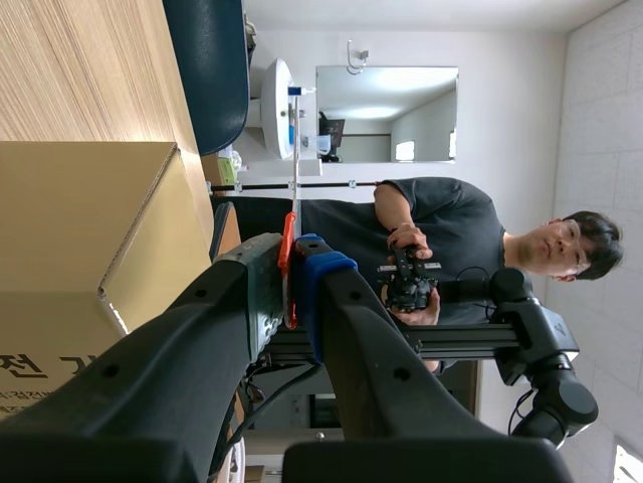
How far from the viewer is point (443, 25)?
2.463 meters

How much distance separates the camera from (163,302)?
199mm

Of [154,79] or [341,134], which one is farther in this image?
[341,134]

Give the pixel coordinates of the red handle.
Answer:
(288, 273)

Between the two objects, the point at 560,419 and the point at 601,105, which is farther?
the point at 601,105

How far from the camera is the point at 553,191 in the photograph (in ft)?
8.899

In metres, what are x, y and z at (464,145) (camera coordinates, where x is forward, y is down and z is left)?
(2.683, -0.640, -0.939)

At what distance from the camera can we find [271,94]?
2290 millimetres

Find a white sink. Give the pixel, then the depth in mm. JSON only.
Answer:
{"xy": [276, 110], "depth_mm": 2326}

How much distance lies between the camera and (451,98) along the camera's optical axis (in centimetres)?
268.0

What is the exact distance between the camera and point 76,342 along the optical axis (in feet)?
0.513

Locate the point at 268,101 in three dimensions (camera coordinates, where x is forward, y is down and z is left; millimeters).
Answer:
(2313, -811, 346)

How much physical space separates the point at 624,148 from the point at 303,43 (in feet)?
6.563

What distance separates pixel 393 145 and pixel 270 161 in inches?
40.52

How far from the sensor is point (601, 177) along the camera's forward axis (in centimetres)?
229.5

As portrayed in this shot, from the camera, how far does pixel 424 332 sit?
3.046 ft

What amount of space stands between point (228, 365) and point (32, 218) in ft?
0.405

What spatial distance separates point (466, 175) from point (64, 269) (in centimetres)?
282.2

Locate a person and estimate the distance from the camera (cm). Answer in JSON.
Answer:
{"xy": [442, 243], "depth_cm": 113.5}

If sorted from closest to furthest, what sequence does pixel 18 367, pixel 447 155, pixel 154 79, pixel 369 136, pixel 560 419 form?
pixel 18 367
pixel 154 79
pixel 560 419
pixel 447 155
pixel 369 136
